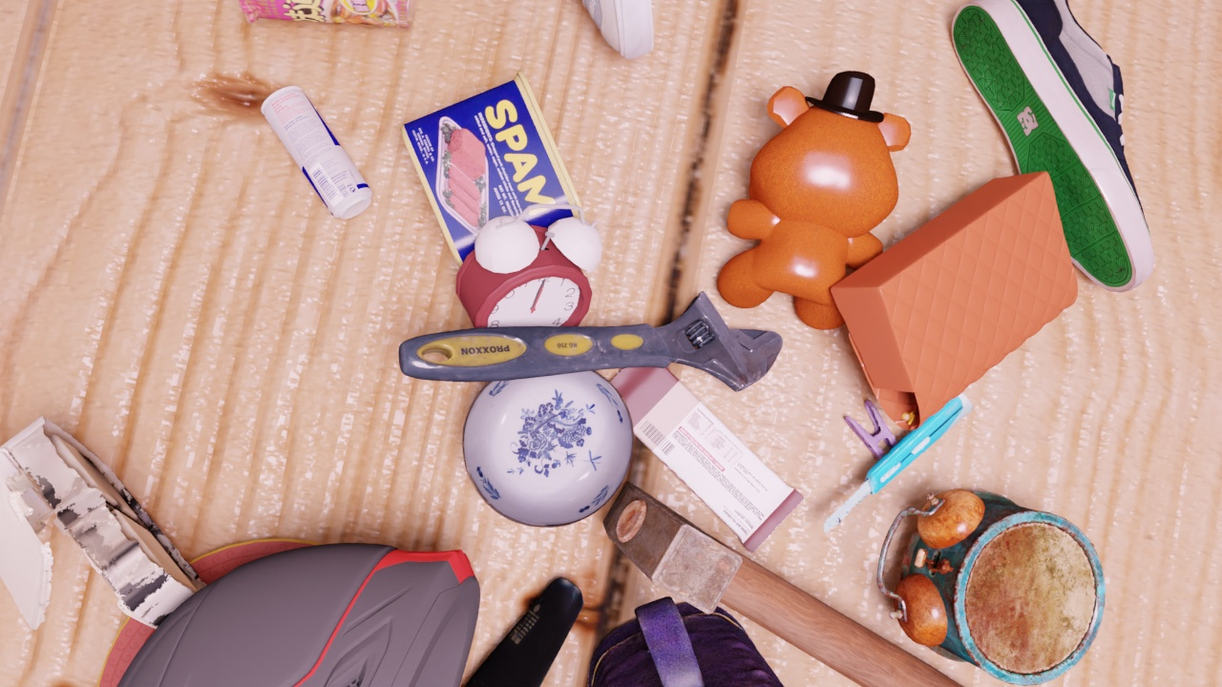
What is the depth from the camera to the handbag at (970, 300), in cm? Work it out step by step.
Edge pixels: (861, 365), (1062, 228)
Real size across the view ≈ 16.9 cm
Size in the image = √((1062 − 861)² + (365 − 228)²) = 243 px
Focal length ≈ 880 px
Depth = focal length × real size ÷ size in the image = 880 × 16.9 ÷ 243 = 61.2 cm
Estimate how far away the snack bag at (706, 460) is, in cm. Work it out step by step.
Edge pixels: (620, 369), (777, 525)
Real size across the view ≈ 15.8 cm
Size in the image = √((777 − 620)² + (525 − 369)²) = 221 px
Depth = focal length × real size ÷ size in the image = 880 × 15.8 ÷ 221 = 62.9 cm
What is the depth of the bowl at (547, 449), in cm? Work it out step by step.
Edge pixels: (463, 449), (632, 449)
Real size across the view ≈ 11.7 cm
Size in the image = 632 − 463 = 169 px
Depth = focal length × real size ÷ size in the image = 880 × 11.7 ÷ 169 = 60.9 cm
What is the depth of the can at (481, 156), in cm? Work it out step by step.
Edge pixels: (489, 89), (547, 225)
Real size across the view ≈ 10.3 cm
Size in the image = √((547 − 489)² + (225 − 89)²) = 148 px
Depth = focal length × real size ÷ size in the image = 880 × 10.3 ÷ 148 = 61.2 cm
